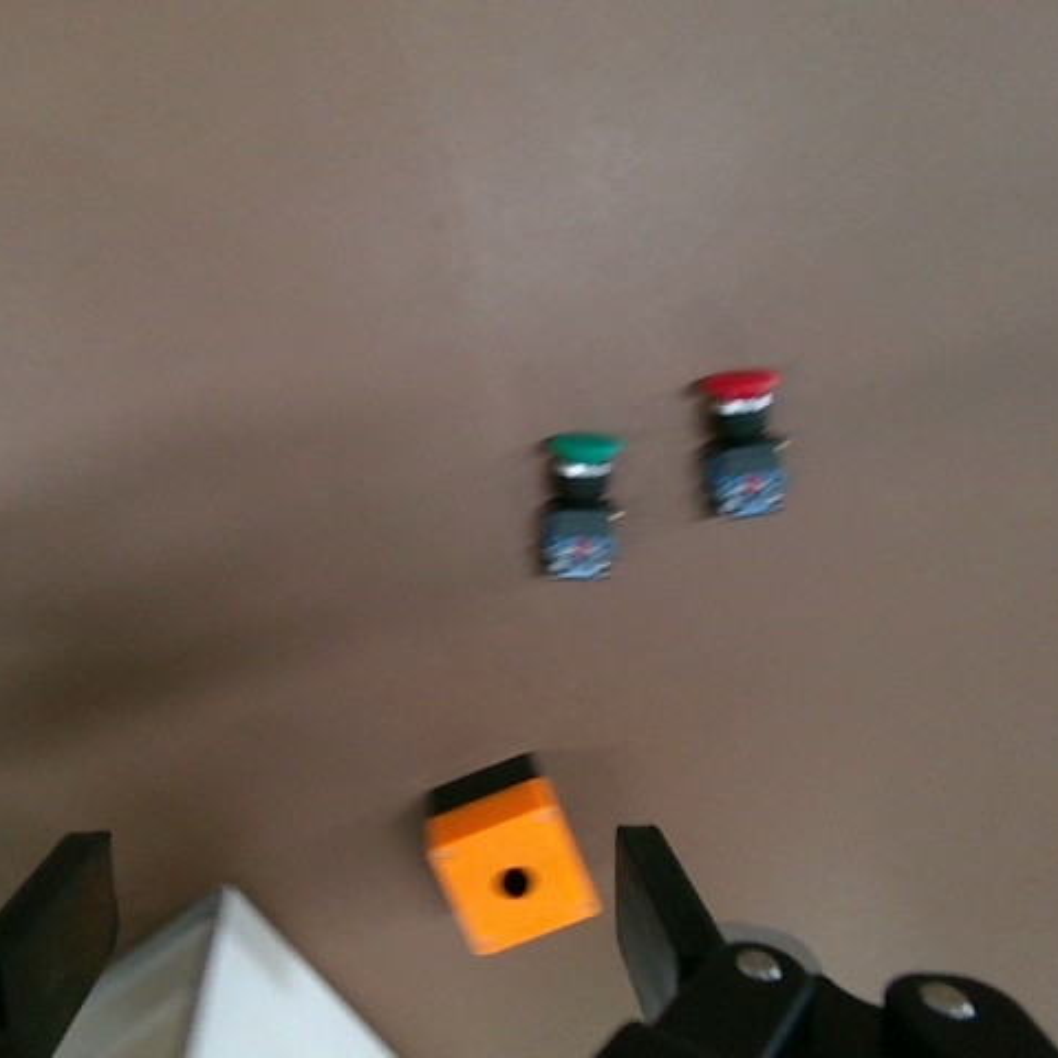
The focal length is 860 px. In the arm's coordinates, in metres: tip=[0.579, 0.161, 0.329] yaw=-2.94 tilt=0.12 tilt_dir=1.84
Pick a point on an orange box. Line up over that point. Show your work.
Orange box: at (501, 849)
Where the gripper would land: (391, 501)
Offset right in the image ≈ 0.058 m
Offset up in the image ≈ -0.189 m
Image right, in the arm's axes = (cos(yaw), sin(yaw)) = (cos(-2.94), sin(-2.94)) = (-0.980, -0.200)
Image up, in the arm's axes = (-sin(yaw), cos(yaw)) = (0.200, -0.980)
Move = offset right × image right + offset up × image up = 0.058 × (-0.980, -0.200) + (-0.189) × (0.200, -0.980) = (-0.095, 0.174) m
Goal = tip + move = (0.579, 0.161) + (-0.095, 0.174) = (0.484, 0.335) m
Length of the move = √((-0.095)² + 0.174²) = 0.198 m
Lined up to begin with (within 0.02 m)? 0.198 ≥ 0.02, so no
